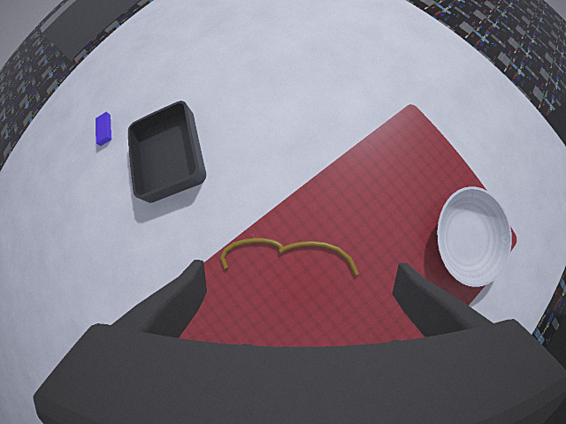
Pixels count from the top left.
Do you think the tray at (164,153) or the bowl at (474,236) is closer to the camera? Answer in JSON.

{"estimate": "bowl"}

The block at (103,129) vs the point at (266,241), which is nearer the lens? Answer in JSON.

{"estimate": "point at (266,241)"}

Quick check: how far is the point at (318,116) from the block at (103,129), in m? Roughly is fine. Answer in JSON.

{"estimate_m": 0.32}

What distance separates the point at (5,309) from the camera, in m? Roughly is fine. Answer in JSON.

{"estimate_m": 0.31}

